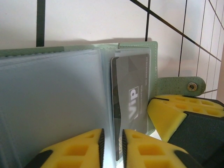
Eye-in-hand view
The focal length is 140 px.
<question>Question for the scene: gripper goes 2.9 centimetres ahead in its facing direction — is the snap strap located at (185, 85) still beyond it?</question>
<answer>yes</answer>
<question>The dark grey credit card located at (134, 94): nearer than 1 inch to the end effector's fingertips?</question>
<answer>no</answer>
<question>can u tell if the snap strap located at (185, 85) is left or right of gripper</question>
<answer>Right, no doubt.</answer>
